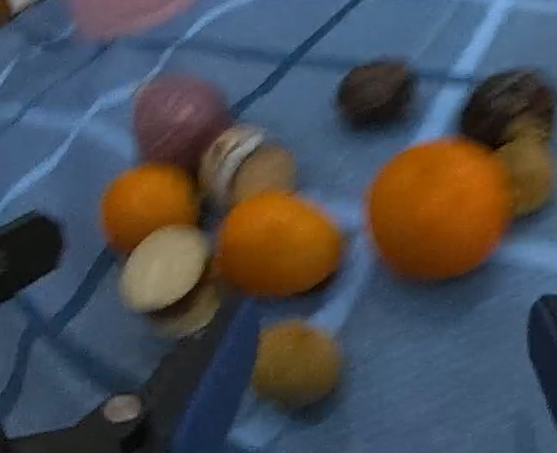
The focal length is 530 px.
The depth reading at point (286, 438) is 14.0cm.
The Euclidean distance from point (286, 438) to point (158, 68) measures 27.0cm.
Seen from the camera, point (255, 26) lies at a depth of 34.9cm.
